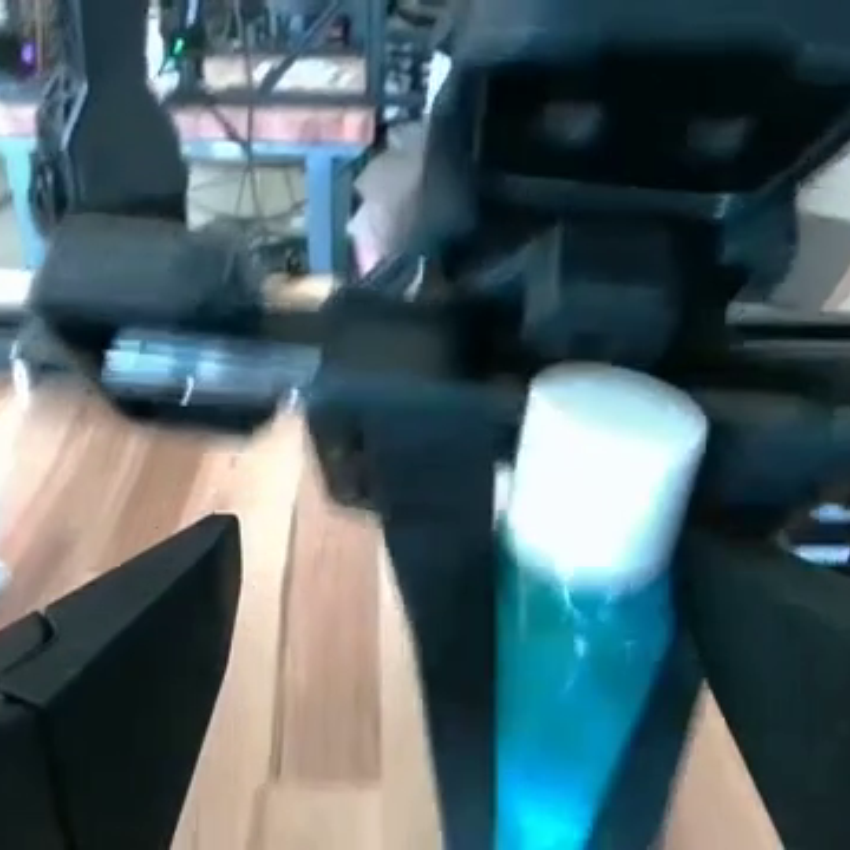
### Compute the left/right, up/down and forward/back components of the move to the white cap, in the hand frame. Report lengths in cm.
Right: 1.7 cm, up: 1.7 cm, back: 0.8 cm

